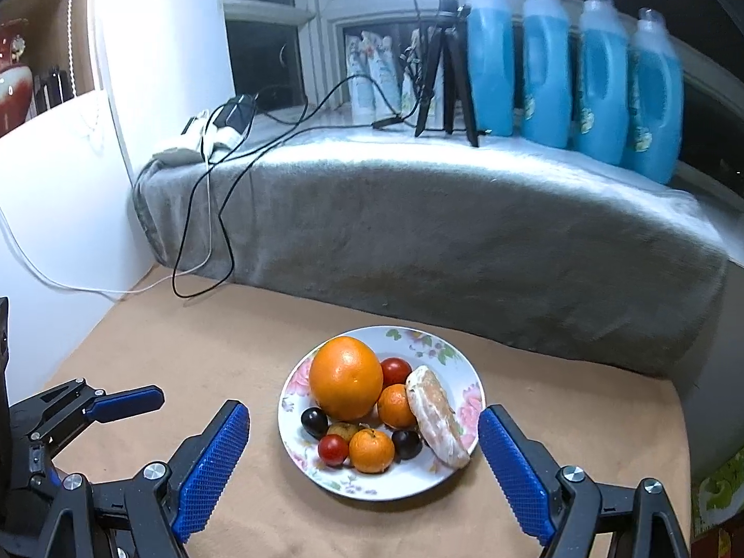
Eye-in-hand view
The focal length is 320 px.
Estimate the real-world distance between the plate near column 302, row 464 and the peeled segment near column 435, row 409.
109 mm
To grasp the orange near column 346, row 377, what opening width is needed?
68 mm
